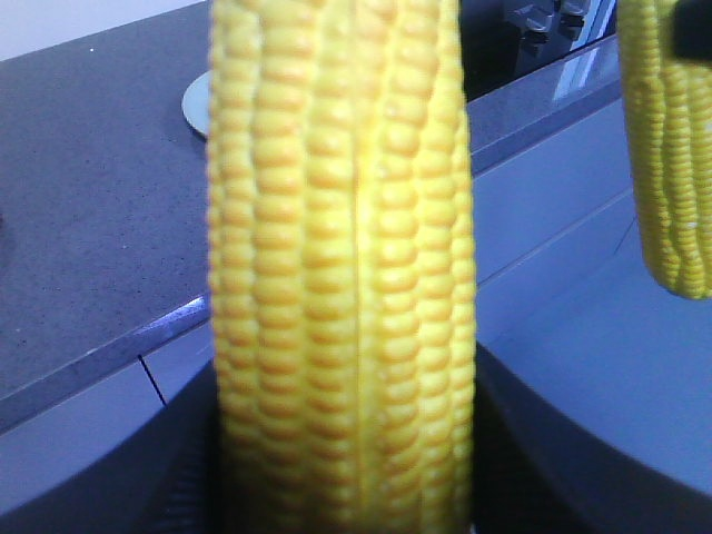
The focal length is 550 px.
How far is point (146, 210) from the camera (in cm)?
58.9
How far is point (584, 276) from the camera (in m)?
1.358
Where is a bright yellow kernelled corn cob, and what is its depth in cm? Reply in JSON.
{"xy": [342, 266], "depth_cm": 8.4}
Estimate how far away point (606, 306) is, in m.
1.374
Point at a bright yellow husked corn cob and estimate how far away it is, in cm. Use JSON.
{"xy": [665, 88], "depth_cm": 22.7}
